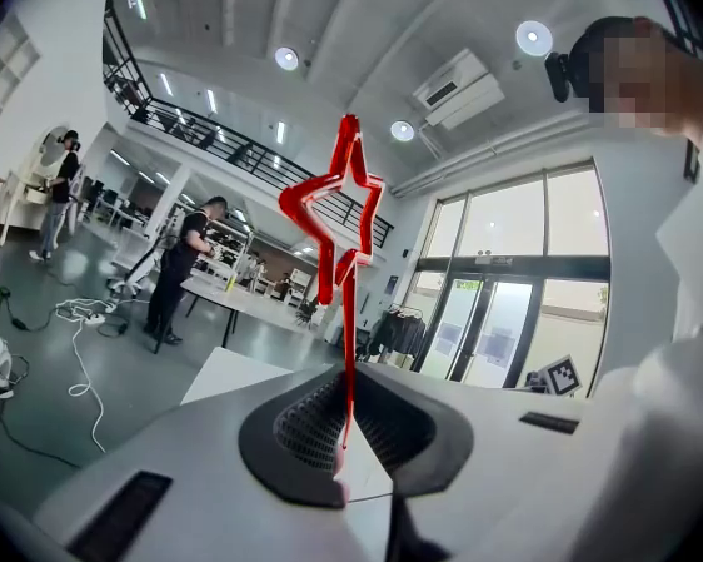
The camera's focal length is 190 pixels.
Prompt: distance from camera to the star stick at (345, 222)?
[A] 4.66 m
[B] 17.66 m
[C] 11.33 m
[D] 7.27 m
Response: [A]

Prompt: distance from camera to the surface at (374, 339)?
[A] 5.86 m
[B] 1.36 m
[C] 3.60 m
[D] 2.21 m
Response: [C]

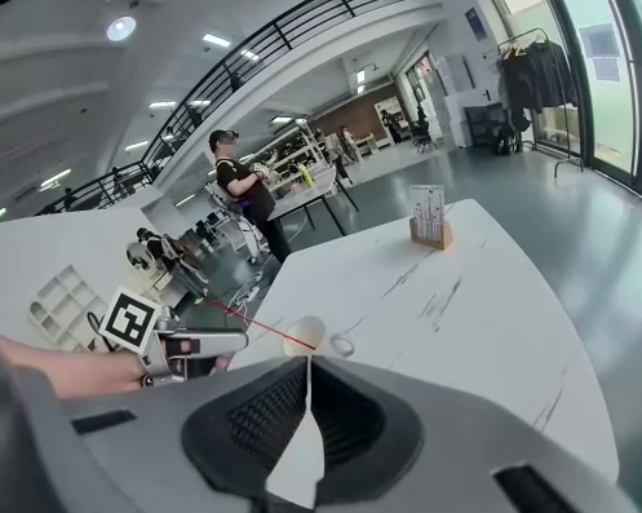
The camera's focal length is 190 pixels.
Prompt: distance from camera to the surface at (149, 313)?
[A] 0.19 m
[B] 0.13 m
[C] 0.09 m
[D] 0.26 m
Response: [A]

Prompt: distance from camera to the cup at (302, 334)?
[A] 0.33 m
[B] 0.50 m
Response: [A]

